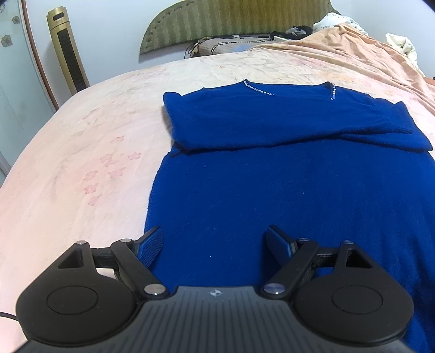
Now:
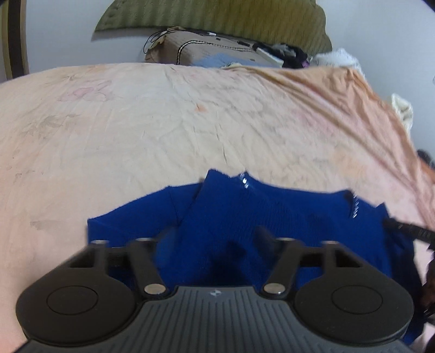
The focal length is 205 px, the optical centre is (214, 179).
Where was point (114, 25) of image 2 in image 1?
[154, 46]
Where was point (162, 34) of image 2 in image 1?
[195, 45]
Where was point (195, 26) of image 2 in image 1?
[220, 33]
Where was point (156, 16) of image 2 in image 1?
[185, 33]
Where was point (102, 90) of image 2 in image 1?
[161, 72]
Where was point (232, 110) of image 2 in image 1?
[243, 65]
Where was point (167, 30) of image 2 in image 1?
[198, 41]
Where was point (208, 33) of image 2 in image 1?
[233, 36]
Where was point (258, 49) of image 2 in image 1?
[275, 37]
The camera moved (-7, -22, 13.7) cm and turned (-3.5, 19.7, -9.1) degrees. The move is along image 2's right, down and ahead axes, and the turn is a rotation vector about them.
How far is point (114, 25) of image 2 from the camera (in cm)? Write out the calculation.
In image 1: (154, 46)
Lens distortion: too large to triangulate
Depth by eye ~ 74.9 cm
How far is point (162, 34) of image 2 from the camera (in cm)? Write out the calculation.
In image 1: (195, 45)
Lens distortion: too large to triangulate
Depth by eye ~ 87.7 cm
